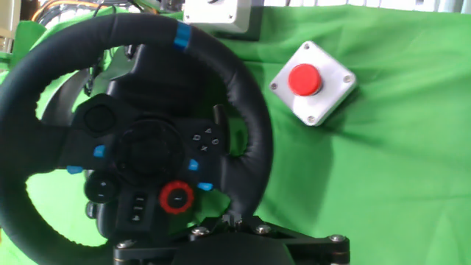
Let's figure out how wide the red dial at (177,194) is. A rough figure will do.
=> Maybe 0.04 m.
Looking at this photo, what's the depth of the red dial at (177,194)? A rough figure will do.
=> Roughly 0.35 m from the viewpoint.
